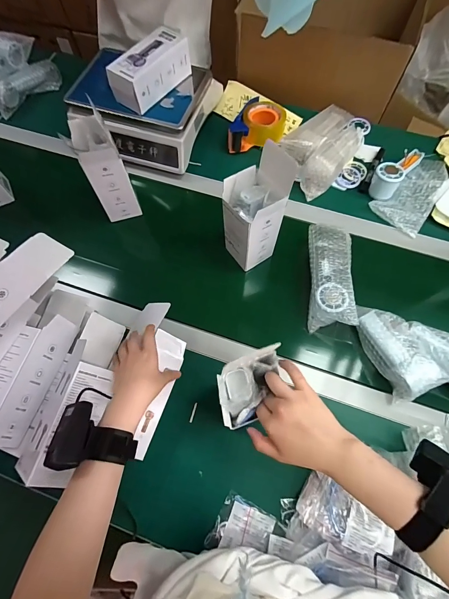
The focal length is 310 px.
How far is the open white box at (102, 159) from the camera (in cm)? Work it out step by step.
Endpoints: (76, 117), (130, 218)
True size ≈ 22.2 cm
Size in the image = √((130 - 76)² + (218 - 117)²) = 115 px
Depth = focal length × true size / size in the image = 310 × 22.2 / 115 = 59.8 cm
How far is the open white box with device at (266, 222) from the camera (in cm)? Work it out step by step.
Endpoints: (271, 141), (235, 261)
True size ≈ 22.2 cm
Size in the image = √((271 - 235)² + (261 - 141)²) = 125 px
Depth = focal length × true size / size in the image = 310 × 22.2 / 125 = 55.1 cm
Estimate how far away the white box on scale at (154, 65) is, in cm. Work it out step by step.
Endpoints: (115, 99), (186, 38)
True size ≈ 19.2 cm
Size in the image = √((186 - 115)² + (99 - 38)²) = 94 px
Depth = focal length × true size / size in the image = 310 × 19.2 / 94 = 63.3 cm
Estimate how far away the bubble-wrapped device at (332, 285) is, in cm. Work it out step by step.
Endpoints: (314, 224), (314, 332)
True size ≈ 20.5 cm
Size in the image = 332 - 224 = 108 px
Depth = focal length × true size / size in the image = 310 × 20.5 / 108 = 58.8 cm
